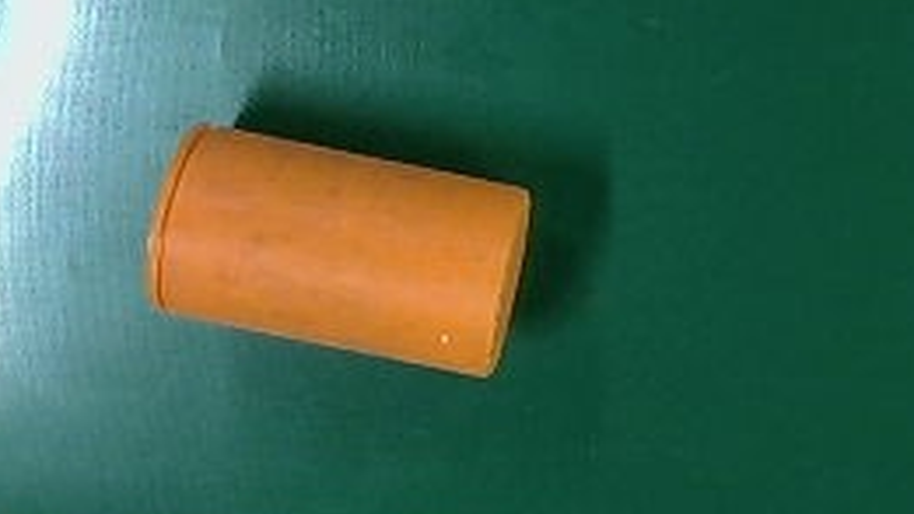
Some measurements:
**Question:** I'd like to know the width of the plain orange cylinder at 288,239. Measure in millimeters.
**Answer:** 44 mm

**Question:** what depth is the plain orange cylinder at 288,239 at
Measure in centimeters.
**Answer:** Somewhere near 37.5 cm.

